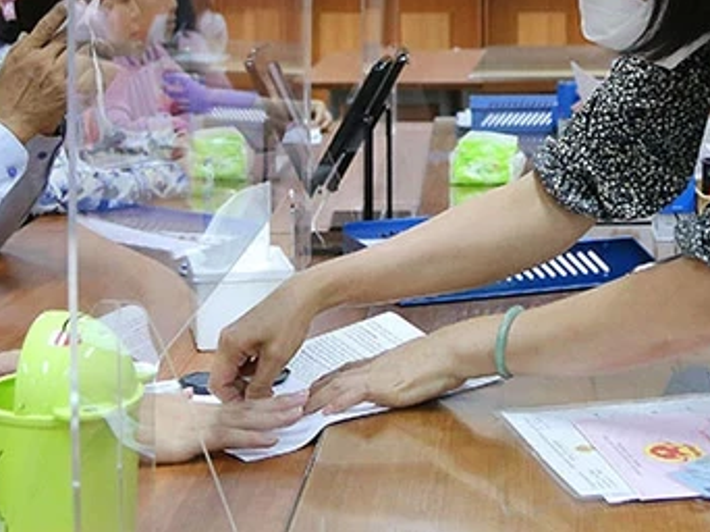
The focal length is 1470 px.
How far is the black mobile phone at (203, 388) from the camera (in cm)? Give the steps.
Opposite edges: (177, 382), (286, 381)
True span parallel to the image plane ≈ 10.3 cm
Span in pixels = √((286 − 177)² + (382 − 381)²) = 109 px
Distance = focal length × true span / span in pixels = 1470 × 10.3 / 109 = 138.9 cm
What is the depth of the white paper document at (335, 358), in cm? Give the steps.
Opposite edges: (244, 461), (491, 376)
True span parallel to the image plane ≈ 27.6 cm
Span in pixels = √((491 − 244)² + (461 − 376)²) = 261 px
Distance = focal length × true span / span in pixels = 1470 × 27.6 / 261 = 155.4 cm
